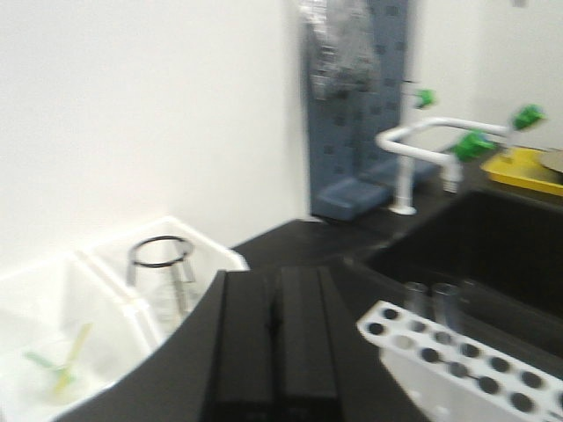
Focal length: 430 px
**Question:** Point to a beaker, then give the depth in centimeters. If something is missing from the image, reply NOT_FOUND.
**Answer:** NOT_FOUND

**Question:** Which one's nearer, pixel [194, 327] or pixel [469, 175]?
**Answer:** pixel [194, 327]

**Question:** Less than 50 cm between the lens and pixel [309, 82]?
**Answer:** No.

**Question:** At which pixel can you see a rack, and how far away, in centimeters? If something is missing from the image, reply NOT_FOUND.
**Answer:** [467, 361], 43.5 cm

